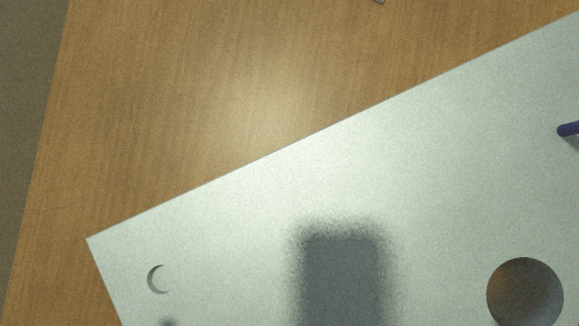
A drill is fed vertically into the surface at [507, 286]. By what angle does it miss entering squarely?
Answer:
90 deg
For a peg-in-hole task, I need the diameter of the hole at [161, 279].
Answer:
0.010 m
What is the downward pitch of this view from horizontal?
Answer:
86 deg
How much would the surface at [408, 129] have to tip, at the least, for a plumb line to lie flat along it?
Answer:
90 deg
